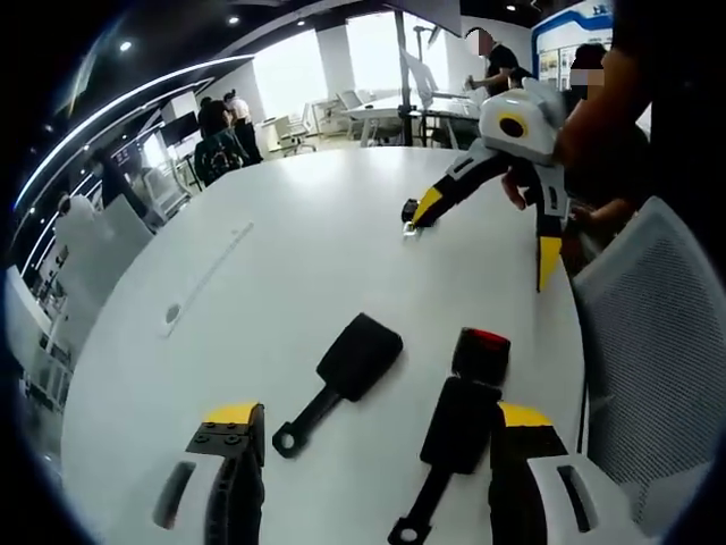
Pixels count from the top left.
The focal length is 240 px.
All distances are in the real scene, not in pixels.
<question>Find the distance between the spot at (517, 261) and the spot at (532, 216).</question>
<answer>14 centimeters</answer>
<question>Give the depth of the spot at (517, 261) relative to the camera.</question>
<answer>28 centimeters</answer>
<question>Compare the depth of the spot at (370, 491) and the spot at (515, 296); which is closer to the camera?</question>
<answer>The spot at (370, 491)</answer>
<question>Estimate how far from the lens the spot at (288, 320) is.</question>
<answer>27 centimeters</answer>
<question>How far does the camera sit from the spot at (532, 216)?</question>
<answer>34 centimeters</answer>
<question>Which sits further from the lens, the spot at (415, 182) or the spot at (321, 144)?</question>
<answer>The spot at (321, 144)</answer>
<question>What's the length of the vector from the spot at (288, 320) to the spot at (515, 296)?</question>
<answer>27 centimeters</answer>
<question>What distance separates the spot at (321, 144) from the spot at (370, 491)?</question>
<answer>413 centimeters</answer>
